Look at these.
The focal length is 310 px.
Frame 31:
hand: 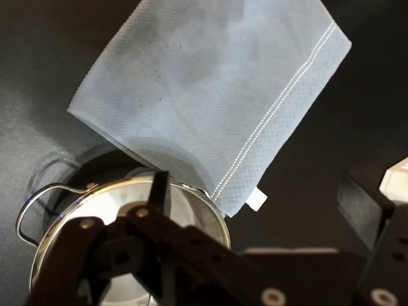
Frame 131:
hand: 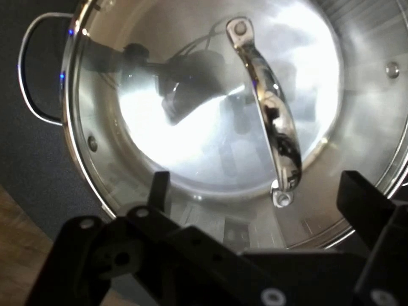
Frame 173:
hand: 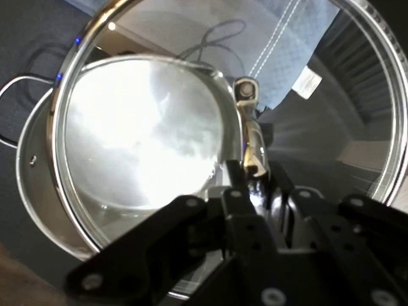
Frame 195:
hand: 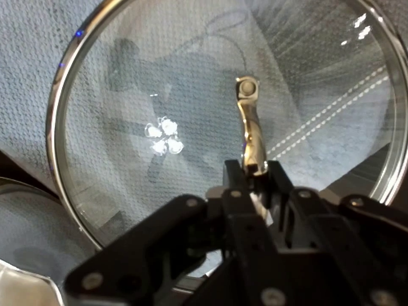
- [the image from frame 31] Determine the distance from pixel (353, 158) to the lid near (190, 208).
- about 38.3 cm
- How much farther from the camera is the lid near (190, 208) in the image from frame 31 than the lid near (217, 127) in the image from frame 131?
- 19.4 cm
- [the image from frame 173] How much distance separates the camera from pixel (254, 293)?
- about 7.0 cm
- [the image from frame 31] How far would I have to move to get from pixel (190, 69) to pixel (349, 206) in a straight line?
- about 38.4 cm
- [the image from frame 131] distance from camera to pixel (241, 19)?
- about 17.0 cm
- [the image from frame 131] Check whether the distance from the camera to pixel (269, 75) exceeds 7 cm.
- yes
